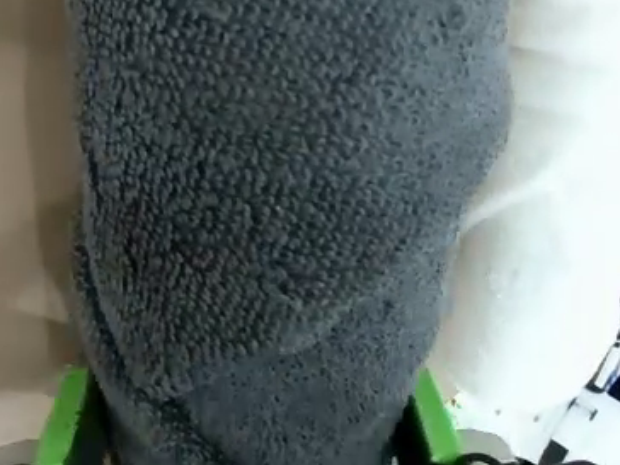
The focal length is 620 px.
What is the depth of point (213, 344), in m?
0.093
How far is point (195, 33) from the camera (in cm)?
7.5
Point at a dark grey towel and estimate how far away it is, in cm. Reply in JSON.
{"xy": [273, 172], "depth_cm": 8.1}
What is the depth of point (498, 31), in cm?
8.5
